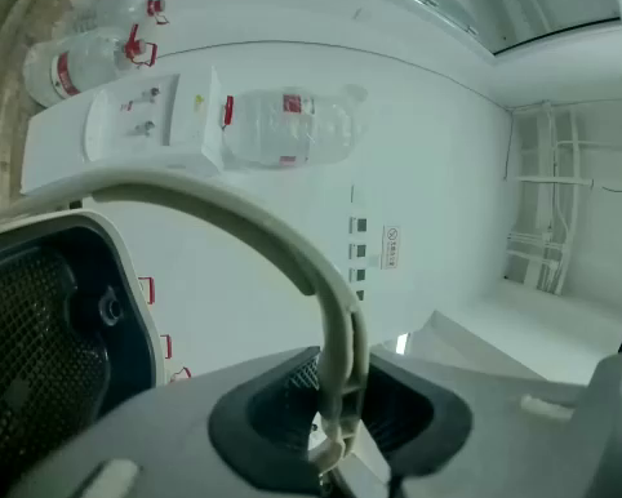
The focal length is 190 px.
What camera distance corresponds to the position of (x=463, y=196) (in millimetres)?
1025

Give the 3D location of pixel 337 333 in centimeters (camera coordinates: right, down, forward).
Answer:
(1.2, 3.9, 8.4)

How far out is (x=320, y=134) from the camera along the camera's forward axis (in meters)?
0.555

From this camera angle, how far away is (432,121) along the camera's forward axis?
2.819 feet

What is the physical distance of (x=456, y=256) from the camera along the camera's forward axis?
3.652ft

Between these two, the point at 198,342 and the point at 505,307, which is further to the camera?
the point at 505,307

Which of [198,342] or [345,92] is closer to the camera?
[345,92]

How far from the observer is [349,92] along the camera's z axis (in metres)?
0.526

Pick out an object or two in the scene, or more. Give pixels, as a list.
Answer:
- pale bail handle (248, 207)

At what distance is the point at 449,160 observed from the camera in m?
0.940

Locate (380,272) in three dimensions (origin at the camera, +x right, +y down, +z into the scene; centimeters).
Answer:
(36.7, 12.9, 99.0)

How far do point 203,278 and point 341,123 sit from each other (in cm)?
80.3

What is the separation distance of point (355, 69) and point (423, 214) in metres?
0.841

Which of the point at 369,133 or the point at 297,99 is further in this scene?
the point at 369,133

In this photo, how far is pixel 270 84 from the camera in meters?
0.667

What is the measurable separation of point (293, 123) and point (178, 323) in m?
0.963

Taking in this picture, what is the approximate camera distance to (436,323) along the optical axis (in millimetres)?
1215

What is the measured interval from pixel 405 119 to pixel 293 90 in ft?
2.176
